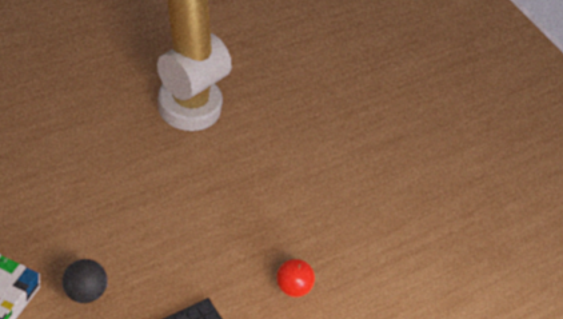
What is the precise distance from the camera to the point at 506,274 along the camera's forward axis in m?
1.656

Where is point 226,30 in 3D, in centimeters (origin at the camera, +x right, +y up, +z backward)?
(-10.8, 25.3, -192.8)

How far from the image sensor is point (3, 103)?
1724 mm

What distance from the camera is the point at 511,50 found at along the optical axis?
2025mm

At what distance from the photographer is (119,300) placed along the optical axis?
1512 millimetres

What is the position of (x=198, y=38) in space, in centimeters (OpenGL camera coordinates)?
(-13.7, 20.0, -162.8)

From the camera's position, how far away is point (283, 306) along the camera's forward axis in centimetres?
155.0

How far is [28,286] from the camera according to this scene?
57.51 inches

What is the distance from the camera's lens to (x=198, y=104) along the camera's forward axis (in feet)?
5.683

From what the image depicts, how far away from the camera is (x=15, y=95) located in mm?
1740

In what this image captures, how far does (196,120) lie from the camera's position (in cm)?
172.8
